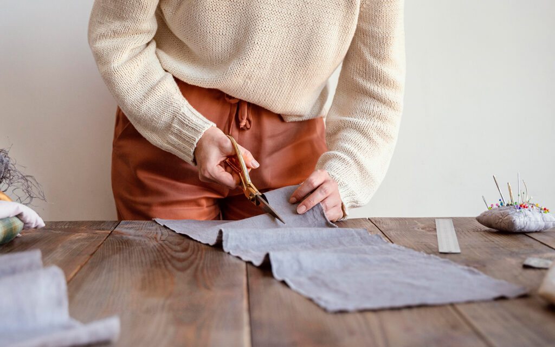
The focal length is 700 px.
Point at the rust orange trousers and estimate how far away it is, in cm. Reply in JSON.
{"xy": [180, 179], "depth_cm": 134.4}
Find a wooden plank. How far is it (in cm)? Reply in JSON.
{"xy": [163, 289], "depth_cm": 83.2}
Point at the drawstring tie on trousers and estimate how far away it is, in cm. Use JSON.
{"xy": [239, 113], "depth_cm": 132.1}
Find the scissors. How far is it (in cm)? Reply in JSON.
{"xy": [248, 182], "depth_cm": 113.2}
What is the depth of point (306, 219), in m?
1.13
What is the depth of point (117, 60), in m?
1.25
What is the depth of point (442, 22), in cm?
171.1
